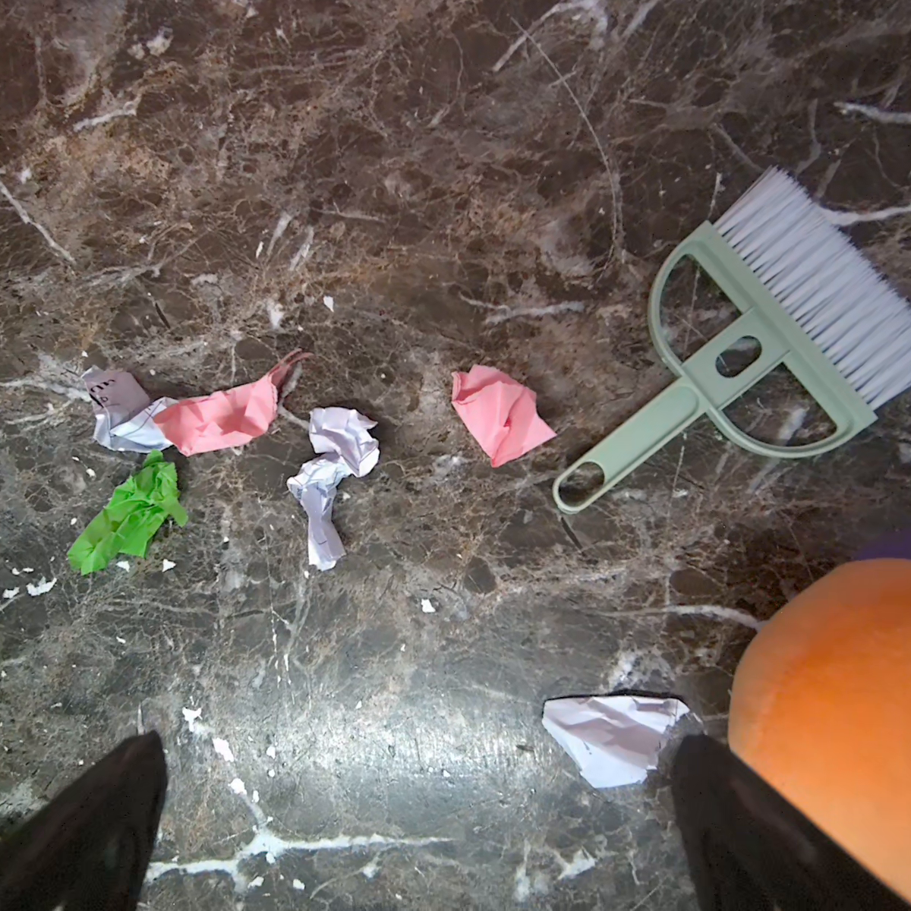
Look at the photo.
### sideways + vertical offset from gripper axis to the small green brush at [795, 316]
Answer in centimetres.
It's 17.2 cm to the right and 4.4 cm up.

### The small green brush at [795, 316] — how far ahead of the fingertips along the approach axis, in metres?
Approx. 0.168 m.

